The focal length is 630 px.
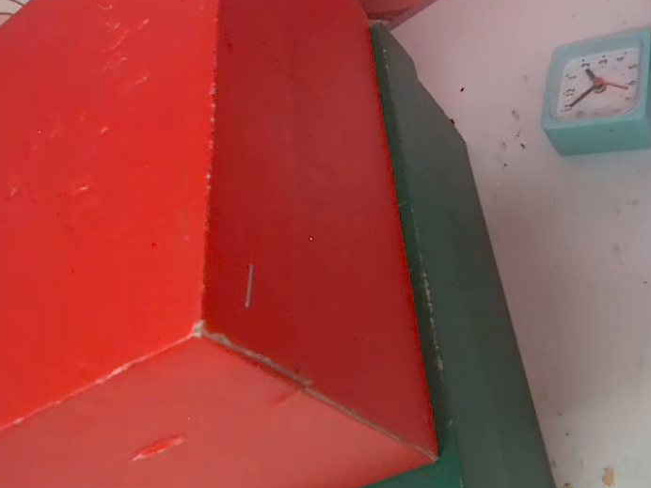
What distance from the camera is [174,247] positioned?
0.553ft

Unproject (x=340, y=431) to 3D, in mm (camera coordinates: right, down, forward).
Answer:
(5, 52, 197)

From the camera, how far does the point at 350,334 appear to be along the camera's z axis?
20.2 centimetres

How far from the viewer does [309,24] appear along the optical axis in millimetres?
273

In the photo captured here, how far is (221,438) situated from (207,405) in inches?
0.85

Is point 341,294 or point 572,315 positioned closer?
point 341,294

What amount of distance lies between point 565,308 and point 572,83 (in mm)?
132

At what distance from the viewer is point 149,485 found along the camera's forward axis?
221mm

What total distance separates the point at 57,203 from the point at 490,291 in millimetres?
215

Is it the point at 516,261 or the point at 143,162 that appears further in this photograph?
the point at 516,261

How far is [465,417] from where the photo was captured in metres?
0.24

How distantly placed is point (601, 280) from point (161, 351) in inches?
10.47

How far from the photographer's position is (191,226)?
0.17m

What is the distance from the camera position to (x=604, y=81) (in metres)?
0.36

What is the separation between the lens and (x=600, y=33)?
40.6 centimetres

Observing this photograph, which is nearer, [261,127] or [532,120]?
[261,127]

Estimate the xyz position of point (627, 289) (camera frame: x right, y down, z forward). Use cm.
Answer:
(16.2, 2.2, 32.9)

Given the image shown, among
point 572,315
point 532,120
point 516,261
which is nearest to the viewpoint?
point 572,315

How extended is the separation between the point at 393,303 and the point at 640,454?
153 millimetres

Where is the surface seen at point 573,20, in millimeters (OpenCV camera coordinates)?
(179, -150, 429)

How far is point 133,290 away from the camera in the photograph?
6.76 inches

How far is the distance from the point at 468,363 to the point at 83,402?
6.01 inches

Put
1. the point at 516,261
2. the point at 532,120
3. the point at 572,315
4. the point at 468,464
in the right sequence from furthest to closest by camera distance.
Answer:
the point at 532,120 → the point at 516,261 → the point at 572,315 → the point at 468,464
